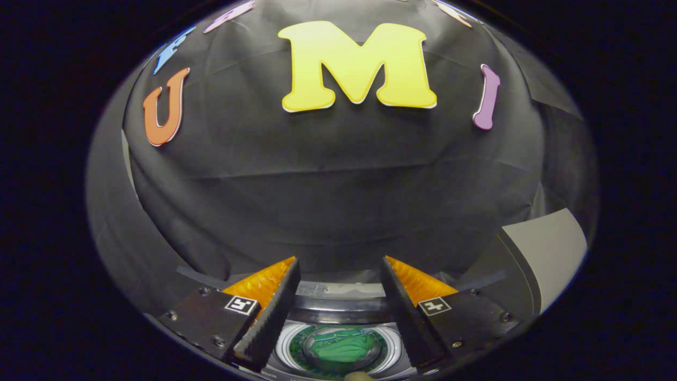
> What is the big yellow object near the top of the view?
A letter M
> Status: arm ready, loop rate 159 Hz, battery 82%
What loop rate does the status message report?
159 Hz
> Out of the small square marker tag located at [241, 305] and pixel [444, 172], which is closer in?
small square marker tag located at [241, 305]
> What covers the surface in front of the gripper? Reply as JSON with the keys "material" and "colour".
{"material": "cloth", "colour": "black"}
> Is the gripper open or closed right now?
The gripper is open.
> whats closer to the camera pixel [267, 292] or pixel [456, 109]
pixel [267, 292]
